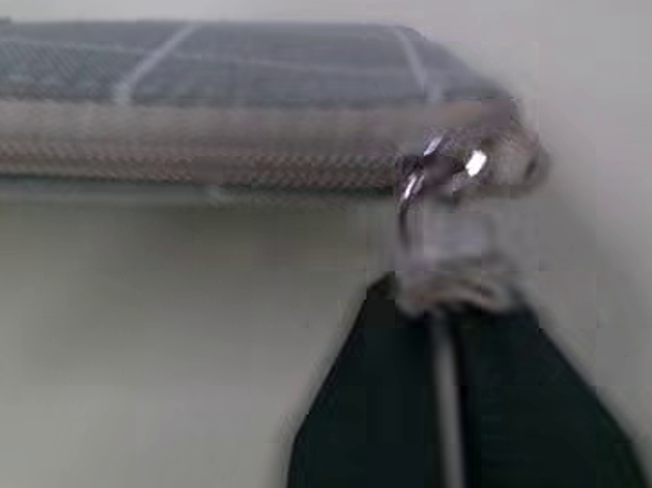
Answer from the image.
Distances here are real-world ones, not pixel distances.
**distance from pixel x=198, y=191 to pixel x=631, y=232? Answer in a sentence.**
Pixel x=198, y=191 and pixel x=631, y=232 are 107 mm apart.

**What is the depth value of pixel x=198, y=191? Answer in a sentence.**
Judging by eye, pixel x=198, y=191 is 78 mm from the camera.

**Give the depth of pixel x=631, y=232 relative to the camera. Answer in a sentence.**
From where the picture was taken, pixel x=631, y=232 is about 150 mm away.

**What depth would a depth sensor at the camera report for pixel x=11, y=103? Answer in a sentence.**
The distance between the lens and pixel x=11, y=103 is 75 mm.

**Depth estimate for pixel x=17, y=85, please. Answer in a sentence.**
Pixel x=17, y=85 has a depth from the camera of 78 mm.

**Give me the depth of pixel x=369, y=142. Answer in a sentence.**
Along the camera's viewing axis, pixel x=369, y=142 is 78 mm out.

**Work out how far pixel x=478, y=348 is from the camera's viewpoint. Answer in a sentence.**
From the viewpoint of this photo, pixel x=478, y=348 is 69 mm away.

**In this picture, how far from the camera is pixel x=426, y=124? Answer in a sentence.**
Relative to the camera, pixel x=426, y=124 sits at a depth of 80 mm.

